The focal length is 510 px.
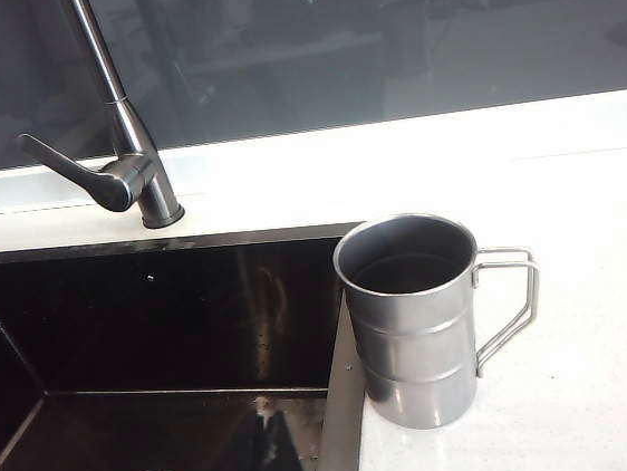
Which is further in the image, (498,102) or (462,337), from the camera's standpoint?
(498,102)

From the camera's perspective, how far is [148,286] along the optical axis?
532 millimetres

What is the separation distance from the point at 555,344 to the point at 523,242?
117 mm

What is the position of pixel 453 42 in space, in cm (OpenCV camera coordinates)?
(14.3, -19.6, 51.8)

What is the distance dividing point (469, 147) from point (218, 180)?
295mm

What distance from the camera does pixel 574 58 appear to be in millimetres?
512

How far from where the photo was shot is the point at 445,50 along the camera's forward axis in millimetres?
523

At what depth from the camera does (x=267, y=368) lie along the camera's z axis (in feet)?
1.901

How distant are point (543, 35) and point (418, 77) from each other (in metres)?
0.125

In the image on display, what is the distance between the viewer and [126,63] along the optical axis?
22.17 inches

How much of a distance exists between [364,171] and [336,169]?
3.2cm

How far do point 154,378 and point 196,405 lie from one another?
61 mm

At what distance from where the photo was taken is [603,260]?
38.9cm

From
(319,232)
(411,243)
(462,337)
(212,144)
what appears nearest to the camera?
(462,337)

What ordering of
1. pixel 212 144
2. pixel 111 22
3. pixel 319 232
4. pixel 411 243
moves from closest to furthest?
pixel 411 243
pixel 319 232
pixel 111 22
pixel 212 144

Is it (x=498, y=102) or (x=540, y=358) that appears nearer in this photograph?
(x=540, y=358)

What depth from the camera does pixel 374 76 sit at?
54.6 centimetres

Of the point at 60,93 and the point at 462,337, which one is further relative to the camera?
the point at 60,93

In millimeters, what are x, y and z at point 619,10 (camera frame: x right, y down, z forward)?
(292, -214, 483)

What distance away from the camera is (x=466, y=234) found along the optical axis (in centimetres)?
26.9

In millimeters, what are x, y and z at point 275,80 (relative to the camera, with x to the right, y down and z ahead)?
(-42, -170, 559)

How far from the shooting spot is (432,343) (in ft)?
0.849

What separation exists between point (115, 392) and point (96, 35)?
41.6cm
